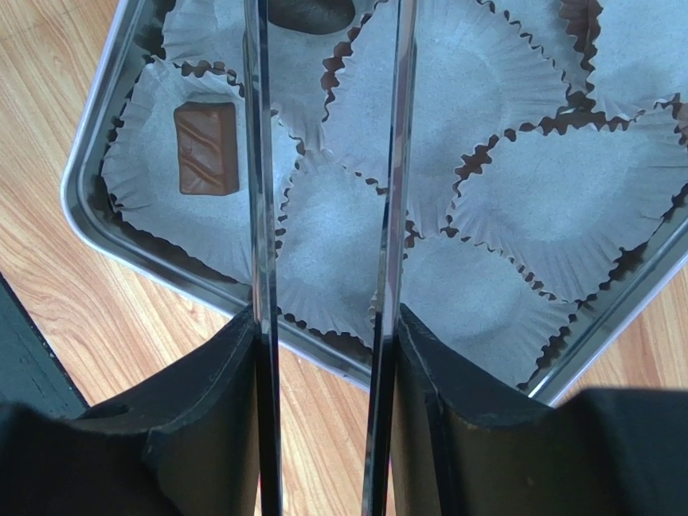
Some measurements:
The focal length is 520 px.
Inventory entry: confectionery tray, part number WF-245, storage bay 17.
Q1. What's the depth of the tin at (92, 193) in this frame?
A1. The camera is 179 mm from the tin at (92, 193).

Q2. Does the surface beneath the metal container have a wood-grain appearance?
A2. Yes, the surface beneath the container has a wood-grain appearance.

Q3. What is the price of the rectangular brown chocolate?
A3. The price of the chocolate cannot be determined from the photo.

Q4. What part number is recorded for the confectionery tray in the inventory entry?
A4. The recorded part number is WF-245.

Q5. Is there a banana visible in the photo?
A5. No, there is no banana visible in the photo.

